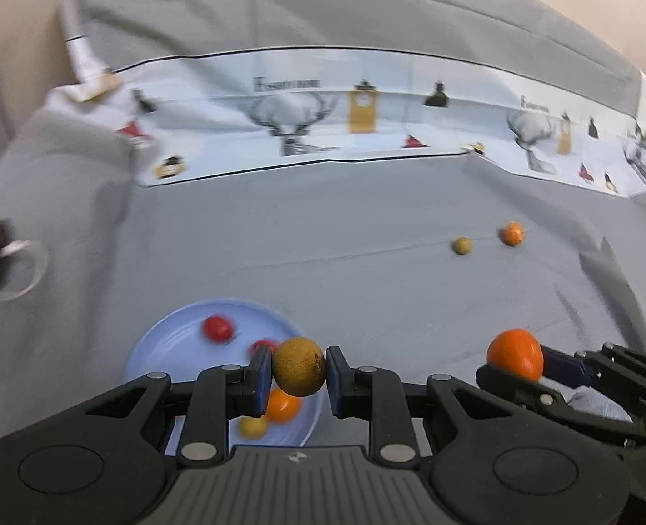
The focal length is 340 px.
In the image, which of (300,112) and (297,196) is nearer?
(297,196)

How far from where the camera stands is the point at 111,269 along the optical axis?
1.241ft

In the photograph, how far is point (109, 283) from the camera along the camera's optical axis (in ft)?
1.197

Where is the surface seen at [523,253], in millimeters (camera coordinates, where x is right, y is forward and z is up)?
(353, 521, 17)

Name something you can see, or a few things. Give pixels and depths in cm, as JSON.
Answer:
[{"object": "small orange fruit", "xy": [511, 234], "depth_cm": 52.5}, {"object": "grey cloth", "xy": [310, 250], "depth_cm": 47.0}, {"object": "white printed strip", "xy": [310, 118], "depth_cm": 64.8}, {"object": "small yellow-brown fruit", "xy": [463, 245], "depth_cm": 49.4}, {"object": "brownish-yellow round fruit", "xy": [299, 367], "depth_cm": 12.6}, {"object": "light blue plate", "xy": [165, 345], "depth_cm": 33.3}]

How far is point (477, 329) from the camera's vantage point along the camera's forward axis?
0.415 metres

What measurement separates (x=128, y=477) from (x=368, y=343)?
35.9 cm

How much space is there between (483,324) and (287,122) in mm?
516

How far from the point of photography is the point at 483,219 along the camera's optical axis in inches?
22.13

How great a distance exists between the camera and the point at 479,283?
468mm

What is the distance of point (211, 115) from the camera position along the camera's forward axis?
58.5cm

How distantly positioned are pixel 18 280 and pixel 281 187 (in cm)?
41.7

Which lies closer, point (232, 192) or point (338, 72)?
point (232, 192)

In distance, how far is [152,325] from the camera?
1.076ft

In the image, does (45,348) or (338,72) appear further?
(338,72)

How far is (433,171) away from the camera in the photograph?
0.619m

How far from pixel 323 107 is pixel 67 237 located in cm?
52.7

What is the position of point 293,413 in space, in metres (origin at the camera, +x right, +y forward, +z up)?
(-0.027, 0.302, -0.145)
